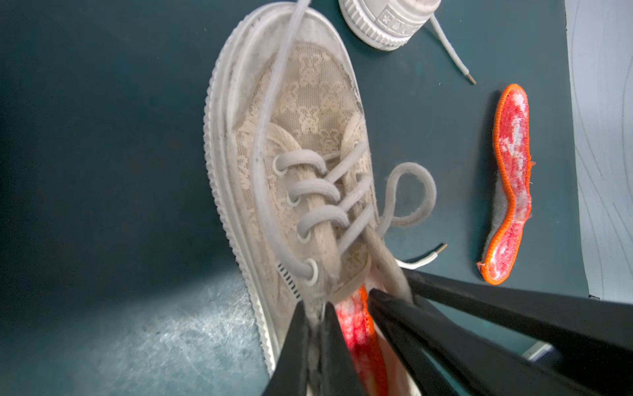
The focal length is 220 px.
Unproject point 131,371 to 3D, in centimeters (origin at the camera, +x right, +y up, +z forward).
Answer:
(-9.9, -9.0, 11.9)

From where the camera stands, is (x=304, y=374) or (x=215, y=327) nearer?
(x=304, y=374)

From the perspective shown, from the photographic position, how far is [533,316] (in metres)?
0.068

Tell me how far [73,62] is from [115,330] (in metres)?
0.130

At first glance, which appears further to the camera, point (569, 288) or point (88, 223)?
point (569, 288)

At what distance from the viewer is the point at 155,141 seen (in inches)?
4.92

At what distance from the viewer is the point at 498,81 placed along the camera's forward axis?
10.92 inches

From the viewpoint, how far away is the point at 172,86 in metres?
0.129

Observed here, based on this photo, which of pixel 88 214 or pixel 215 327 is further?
pixel 215 327

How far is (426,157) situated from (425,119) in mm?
35

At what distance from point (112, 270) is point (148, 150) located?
0.063 metres

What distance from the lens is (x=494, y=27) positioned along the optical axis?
276 millimetres

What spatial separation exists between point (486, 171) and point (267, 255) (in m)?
0.282

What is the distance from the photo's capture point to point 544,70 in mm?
338

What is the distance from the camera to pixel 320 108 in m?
0.120

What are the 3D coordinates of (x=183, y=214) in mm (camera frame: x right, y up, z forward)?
(-77, -12, 131)

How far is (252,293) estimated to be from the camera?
132 mm
